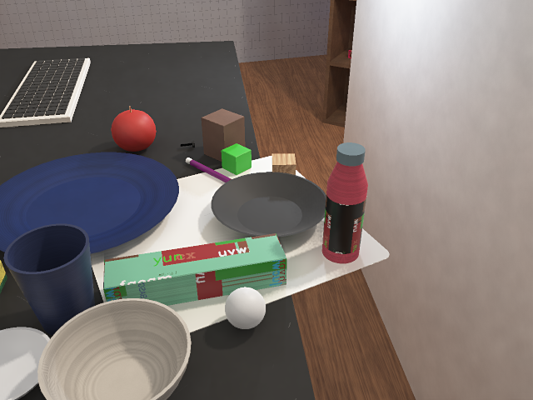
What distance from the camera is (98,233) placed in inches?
24.89

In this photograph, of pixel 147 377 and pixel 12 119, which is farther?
pixel 12 119

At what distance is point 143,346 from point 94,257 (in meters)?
0.17

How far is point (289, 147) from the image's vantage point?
218.8 centimetres

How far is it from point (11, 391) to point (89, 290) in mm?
109

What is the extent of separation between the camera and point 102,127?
0.91m

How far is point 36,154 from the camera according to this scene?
82.3cm

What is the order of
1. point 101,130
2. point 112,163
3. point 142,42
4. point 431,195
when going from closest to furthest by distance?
point 112,163
point 101,130
point 431,195
point 142,42

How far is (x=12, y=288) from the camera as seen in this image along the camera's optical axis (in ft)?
1.82

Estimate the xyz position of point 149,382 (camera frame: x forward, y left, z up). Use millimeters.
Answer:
(447, 106, -166)

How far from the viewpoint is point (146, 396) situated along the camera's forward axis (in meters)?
0.43

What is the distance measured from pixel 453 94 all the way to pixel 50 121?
28.94 inches

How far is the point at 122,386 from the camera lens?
1.457 feet

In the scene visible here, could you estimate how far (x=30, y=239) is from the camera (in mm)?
490

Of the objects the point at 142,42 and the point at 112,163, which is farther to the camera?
the point at 142,42

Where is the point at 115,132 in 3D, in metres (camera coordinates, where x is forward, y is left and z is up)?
(0.796, 0.244, 0.110)

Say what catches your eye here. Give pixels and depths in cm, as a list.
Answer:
- plate (89,197): 70.3 cm
- block (221,132): 76.8 cm

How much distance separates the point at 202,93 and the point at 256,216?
476mm
